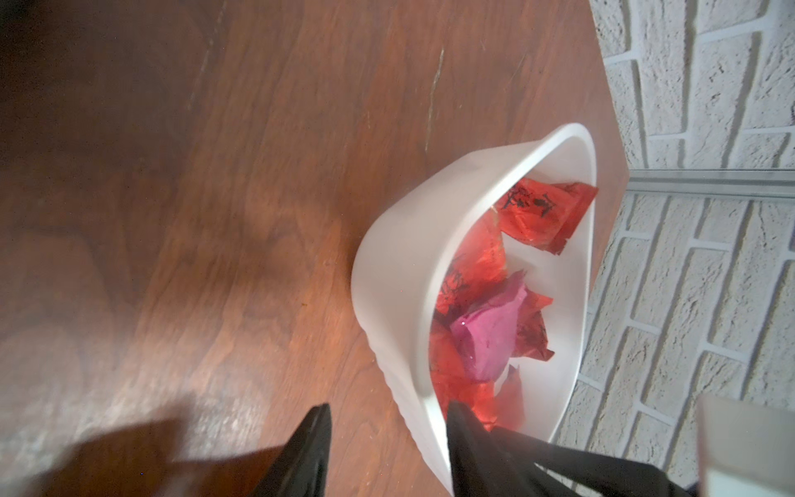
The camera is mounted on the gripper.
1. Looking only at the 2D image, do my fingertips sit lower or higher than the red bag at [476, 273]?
Lower.
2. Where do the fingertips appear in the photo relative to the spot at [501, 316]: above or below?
Below.
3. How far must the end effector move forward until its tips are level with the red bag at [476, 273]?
8 centimeters forward.
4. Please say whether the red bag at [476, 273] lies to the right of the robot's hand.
Yes.
